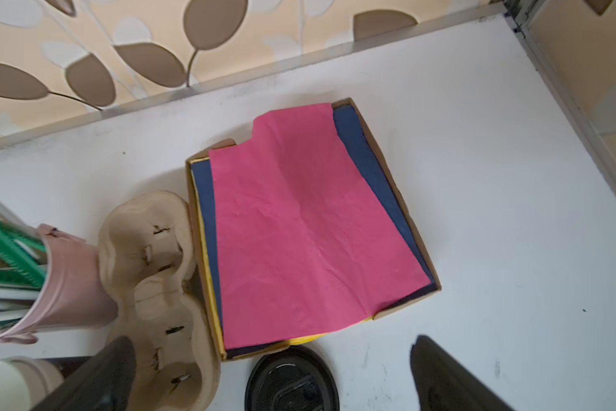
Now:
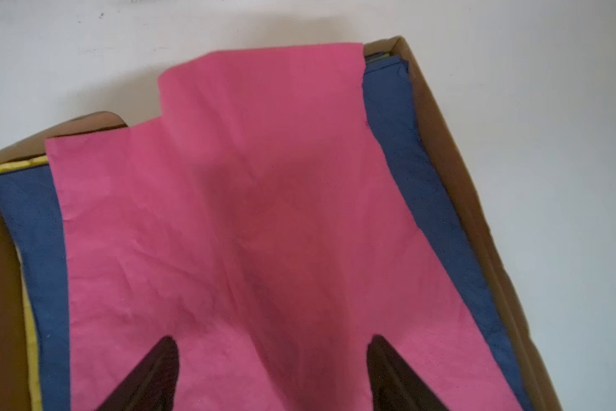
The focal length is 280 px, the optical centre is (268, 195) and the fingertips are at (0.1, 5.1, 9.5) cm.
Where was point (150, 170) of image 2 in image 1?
[246, 159]
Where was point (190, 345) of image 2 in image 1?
[261, 225]
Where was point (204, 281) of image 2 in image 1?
[267, 201]
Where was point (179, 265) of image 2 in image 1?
[257, 195]
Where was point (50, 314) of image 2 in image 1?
[208, 215]
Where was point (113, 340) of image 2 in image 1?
[232, 223]
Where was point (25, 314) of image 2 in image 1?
[199, 216]
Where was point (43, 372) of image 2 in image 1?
[206, 235]
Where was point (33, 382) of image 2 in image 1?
[202, 239]
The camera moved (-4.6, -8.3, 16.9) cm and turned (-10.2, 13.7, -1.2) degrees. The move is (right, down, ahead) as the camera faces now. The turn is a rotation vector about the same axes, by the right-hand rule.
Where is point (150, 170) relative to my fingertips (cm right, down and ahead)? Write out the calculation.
Same point in image 1: (246, 159)
Lens distortion: small, but non-square pixels can throw off triangulation
Depth by eye ≈ 12.9 cm
Right of the camera = (x − centre x) × depth / focal length = (150 − 268) × 12.9 / 280 = -5.4 cm
Down from the camera = (y − centre y) × depth / focal length = (170 − 195) × 12.9 / 280 = -1.2 cm
Offset = (right, down, depth) − fingertips = (-5.4, -1.2, 12.9) − (0.1, 5.1, 9.5) = (-5.5, -6.3, 3.4) cm
If I closed now, would that point be between the fingertips? no
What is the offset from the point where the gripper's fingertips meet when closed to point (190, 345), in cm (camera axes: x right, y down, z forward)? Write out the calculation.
Same point in image 1: (261, 225)
Lens distortion: small
With the camera's turn undone = (261, 225) rotated by (10.2, -13.7, 1.2) degrees = (192, 174)
Disparity in y = 174 − 345 = -171 px
Pixels from centre = 174 − 195 = -21 px
Depth = (focal length × move down − pixels from centre × move ahead) / disparity = (280 × (-8.3) − (-21) × 16.9) / (-171) = (-2324 − (-354.9)) / (-171) = -1969.1 / (-171) = 11.5 cm
Right of the camera ≈ -3.3 cm
Down from the camera ≈ 5.8 cm
Offset = (right, down, depth) − fingertips = (-3.3, 5.8, 11.5) − (0.1, 5.1, 9.5) = (-3.4, 0.7, 2.0) cm
If I closed now, would that point be between the fingertips? maybe
